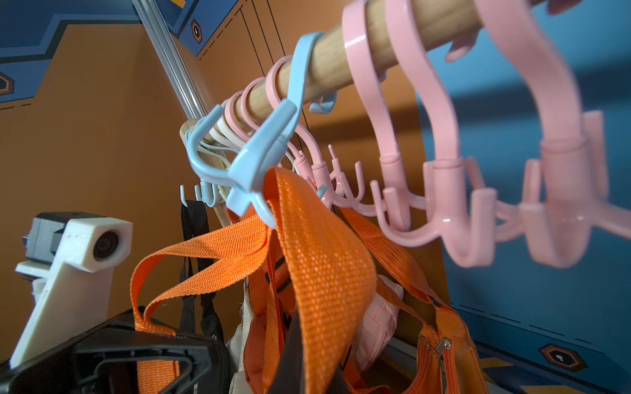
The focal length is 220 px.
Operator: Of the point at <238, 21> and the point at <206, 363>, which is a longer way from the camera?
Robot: The point at <238, 21>
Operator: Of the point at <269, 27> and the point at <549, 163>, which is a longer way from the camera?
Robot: The point at <269, 27>
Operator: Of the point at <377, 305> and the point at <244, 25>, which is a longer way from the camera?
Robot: The point at <244, 25>
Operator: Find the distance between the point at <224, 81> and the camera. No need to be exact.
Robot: 550mm
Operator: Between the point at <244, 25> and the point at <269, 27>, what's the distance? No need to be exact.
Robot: 69mm
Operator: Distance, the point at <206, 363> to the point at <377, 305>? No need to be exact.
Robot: 299mm
